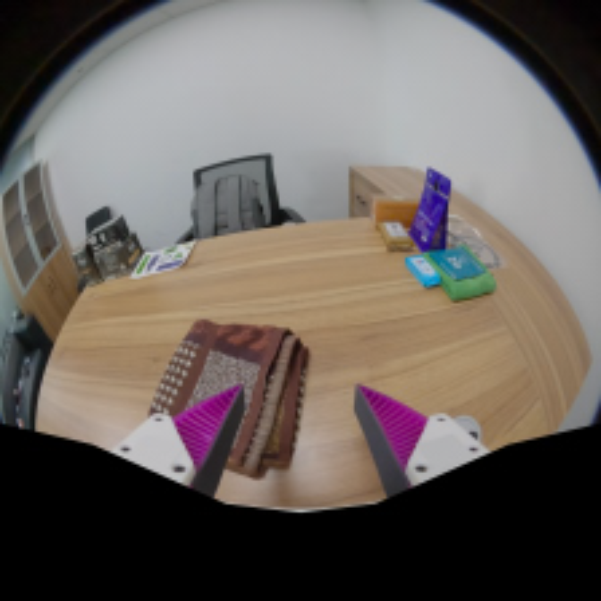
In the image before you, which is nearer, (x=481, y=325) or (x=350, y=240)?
(x=481, y=325)

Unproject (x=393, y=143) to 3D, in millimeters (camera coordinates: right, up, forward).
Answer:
(677, 1147, 1341)

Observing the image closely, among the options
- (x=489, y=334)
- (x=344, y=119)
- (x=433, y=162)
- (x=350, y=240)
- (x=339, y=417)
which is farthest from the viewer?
(x=344, y=119)

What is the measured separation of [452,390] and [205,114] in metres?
1.81

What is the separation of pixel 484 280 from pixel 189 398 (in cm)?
55.7

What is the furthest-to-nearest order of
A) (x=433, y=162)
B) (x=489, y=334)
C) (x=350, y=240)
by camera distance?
(x=433, y=162) > (x=350, y=240) > (x=489, y=334)

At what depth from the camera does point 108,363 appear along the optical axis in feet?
1.08

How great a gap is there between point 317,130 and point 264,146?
0.38m

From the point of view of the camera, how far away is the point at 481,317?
339 mm

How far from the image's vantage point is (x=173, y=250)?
612mm

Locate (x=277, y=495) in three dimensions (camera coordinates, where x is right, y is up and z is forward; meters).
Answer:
(-0.026, -0.218, 0.190)

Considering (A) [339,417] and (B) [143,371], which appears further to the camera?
(B) [143,371]

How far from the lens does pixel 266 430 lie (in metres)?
0.23

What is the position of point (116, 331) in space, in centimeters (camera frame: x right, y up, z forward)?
(-40.5, -7.0, 39.2)

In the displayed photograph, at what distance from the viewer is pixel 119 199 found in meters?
1.33

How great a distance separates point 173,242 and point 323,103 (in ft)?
5.12

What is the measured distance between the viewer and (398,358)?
311mm

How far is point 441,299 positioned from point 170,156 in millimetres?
1781

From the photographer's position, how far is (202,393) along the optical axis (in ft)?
0.83

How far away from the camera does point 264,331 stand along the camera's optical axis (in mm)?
299

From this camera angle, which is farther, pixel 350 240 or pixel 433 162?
pixel 433 162

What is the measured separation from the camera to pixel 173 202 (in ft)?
4.81

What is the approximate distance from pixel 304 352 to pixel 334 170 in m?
1.56
